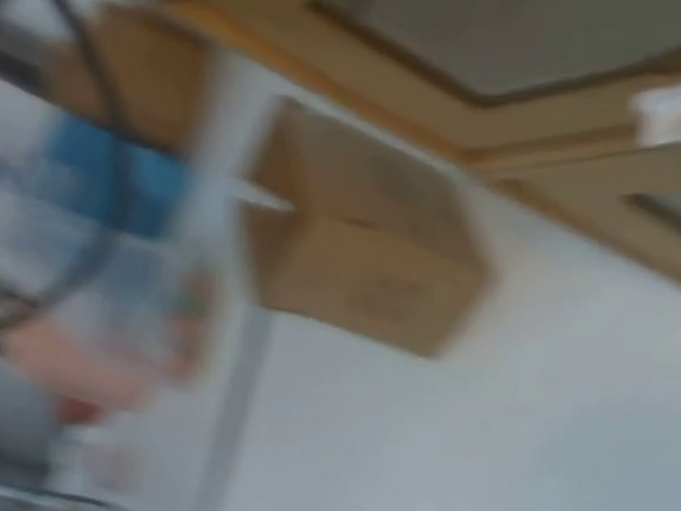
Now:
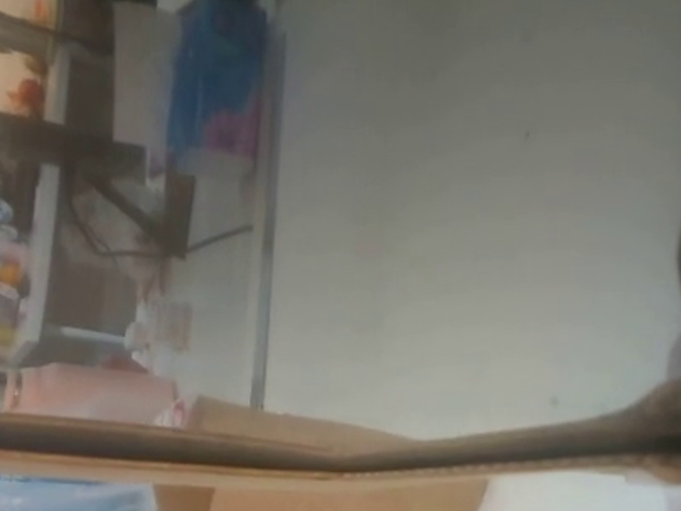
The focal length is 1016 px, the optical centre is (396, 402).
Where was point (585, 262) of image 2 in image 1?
hidden
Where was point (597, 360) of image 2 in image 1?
hidden
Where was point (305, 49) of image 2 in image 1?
out of view
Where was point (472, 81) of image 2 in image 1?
out of view
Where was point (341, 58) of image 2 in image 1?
out of view
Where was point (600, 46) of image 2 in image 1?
out of view
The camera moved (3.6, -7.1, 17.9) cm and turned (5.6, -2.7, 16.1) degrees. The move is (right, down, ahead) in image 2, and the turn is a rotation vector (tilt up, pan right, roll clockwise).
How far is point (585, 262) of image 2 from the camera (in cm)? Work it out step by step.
Match in image 1: hidden, so can't triangulate
Depth by eye ≈ 44.2 cm
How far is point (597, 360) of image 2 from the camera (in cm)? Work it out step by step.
Match in image 1: hidden, so can't triangulate
Depth by eye ≈ 42.8 cm
